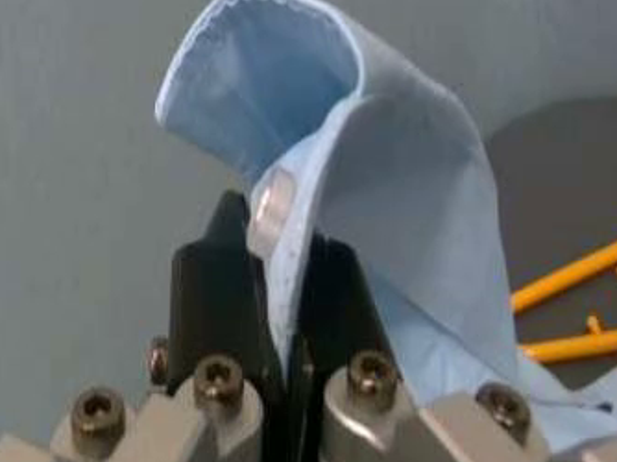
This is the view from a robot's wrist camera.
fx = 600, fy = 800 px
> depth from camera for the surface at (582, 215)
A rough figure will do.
57cm
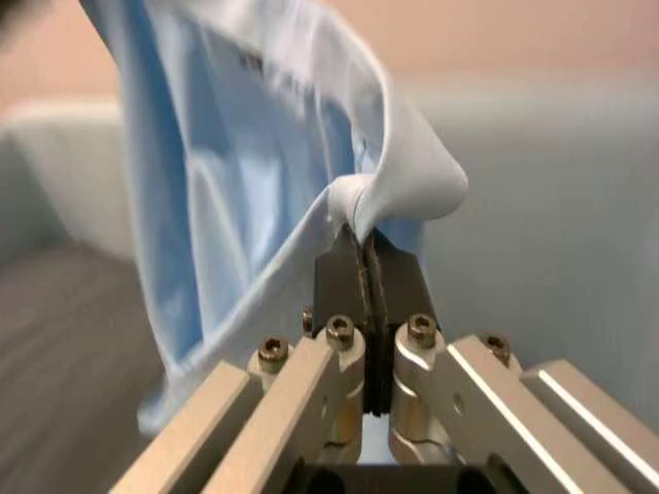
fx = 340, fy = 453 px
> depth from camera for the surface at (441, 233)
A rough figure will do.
60cm
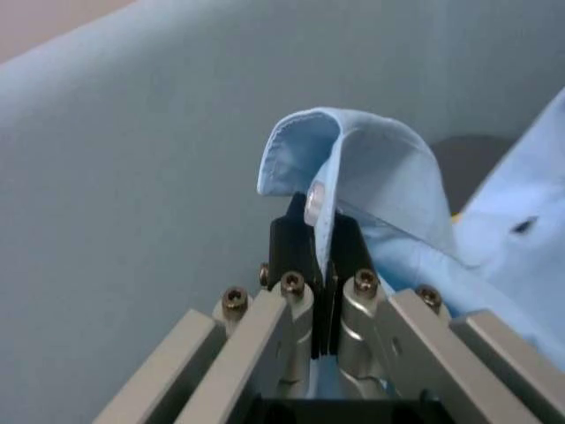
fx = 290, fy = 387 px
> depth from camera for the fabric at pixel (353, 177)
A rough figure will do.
14cm
